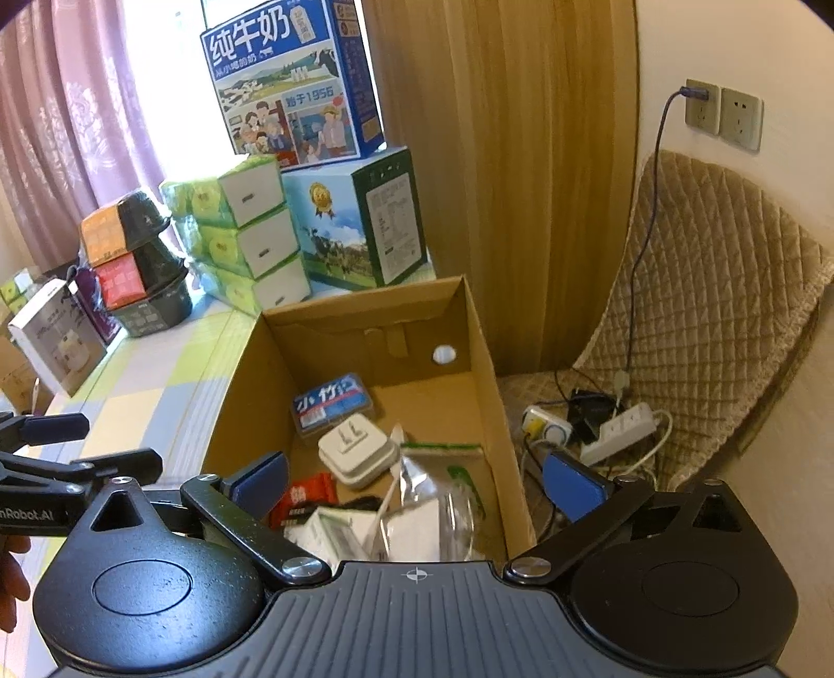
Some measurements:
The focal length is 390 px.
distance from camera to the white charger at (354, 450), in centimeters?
Maybe 36.0 cm.

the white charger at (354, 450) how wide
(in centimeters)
roughly 6.3 cm

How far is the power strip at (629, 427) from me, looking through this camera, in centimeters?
It's about 60.8 cm away.

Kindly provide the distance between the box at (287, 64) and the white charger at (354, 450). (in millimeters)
About 508 mm apart.

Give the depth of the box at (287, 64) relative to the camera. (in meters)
I'd say 0.404 m.

